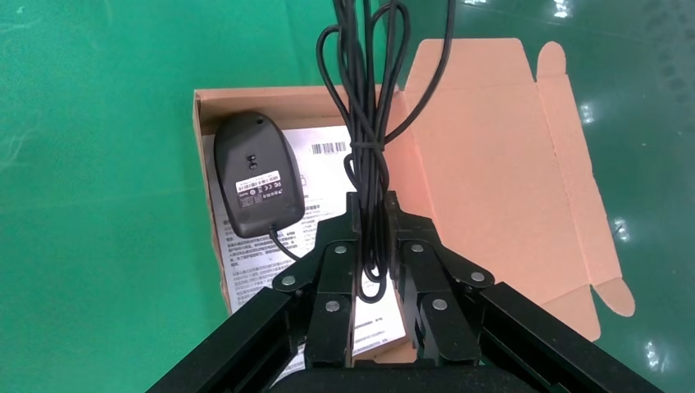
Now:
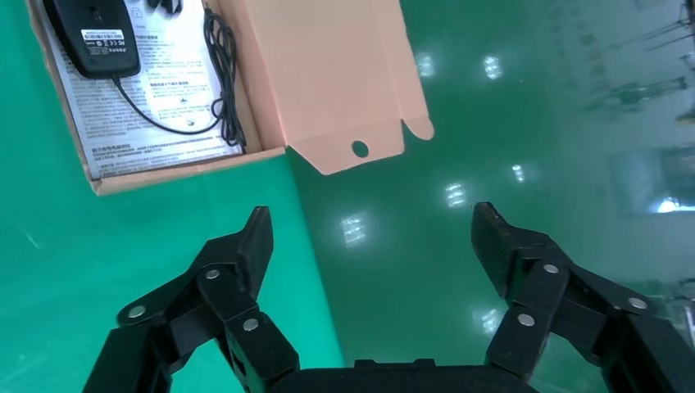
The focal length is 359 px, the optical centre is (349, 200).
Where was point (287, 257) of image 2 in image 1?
out of view
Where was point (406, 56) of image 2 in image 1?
[593, 201]
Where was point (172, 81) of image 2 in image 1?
hidden
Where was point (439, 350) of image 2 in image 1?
out of view
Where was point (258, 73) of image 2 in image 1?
hidden
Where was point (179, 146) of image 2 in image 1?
hidden
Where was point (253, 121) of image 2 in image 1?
hidden
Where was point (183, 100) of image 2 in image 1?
hidden
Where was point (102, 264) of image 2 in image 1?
out of view
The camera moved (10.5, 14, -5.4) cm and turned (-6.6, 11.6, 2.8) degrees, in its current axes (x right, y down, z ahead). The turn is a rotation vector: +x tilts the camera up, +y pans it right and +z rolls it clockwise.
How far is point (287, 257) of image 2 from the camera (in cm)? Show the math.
In image 1: out of view, so can't triangulate
Depth ≈ 43.6 cm
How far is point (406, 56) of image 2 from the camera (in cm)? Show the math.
In image 1: (593, 201)
Lens distortion: small
Without the rotation = (593, 201) rotated by (6.6, -11.6, -2.8) degrees = (499, 152)
Disparity in y = 152 - 56 = 96 px
Pixels from centre = 152 - 200 = -48 px
Depth = (focal length × move down - pixels from centre × move ahead) / disparity = (359 × 14 - (-48) × (-5.4)) / 96 = (5026 - 259.2) / 96 = 4766.8 / 96 = 49.7 cm
